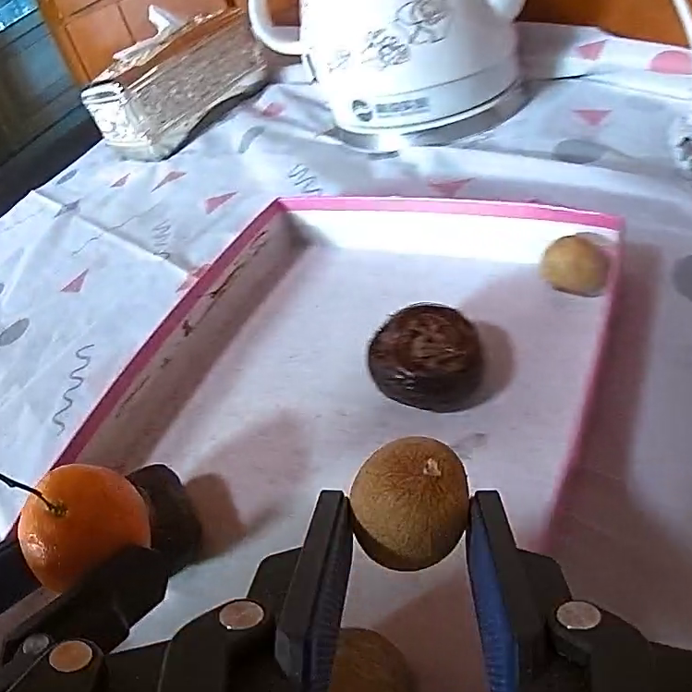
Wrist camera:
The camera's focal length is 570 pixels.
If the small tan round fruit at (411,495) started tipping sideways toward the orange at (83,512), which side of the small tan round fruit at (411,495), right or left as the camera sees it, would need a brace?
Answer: left
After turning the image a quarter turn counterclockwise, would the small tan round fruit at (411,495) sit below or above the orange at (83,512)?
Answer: above
